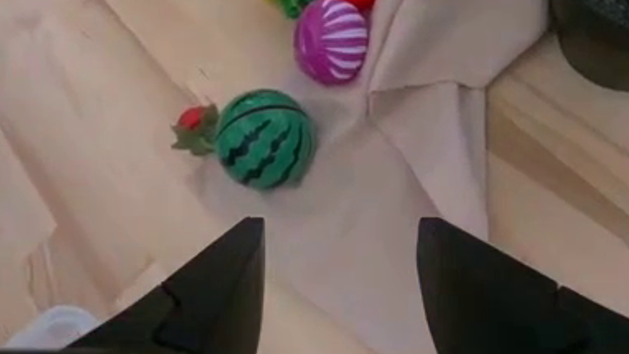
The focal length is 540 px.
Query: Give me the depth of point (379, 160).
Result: I'd say 34.4 centimeters.
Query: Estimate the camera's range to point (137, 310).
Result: I'd say 6.8 centimeters.
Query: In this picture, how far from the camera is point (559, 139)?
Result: I'd say 32.4 centimeters.
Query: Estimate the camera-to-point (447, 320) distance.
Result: About 9.4 centimeters from the camera.
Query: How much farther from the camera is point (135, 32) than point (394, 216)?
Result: Roughly 10.3 centimeters.
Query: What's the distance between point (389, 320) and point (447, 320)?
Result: Looks like 23.2 centimeters.
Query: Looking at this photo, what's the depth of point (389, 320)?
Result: The depth is 31.7 centimeters.
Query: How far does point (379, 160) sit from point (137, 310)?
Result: Approximately 28.5 centimeters.
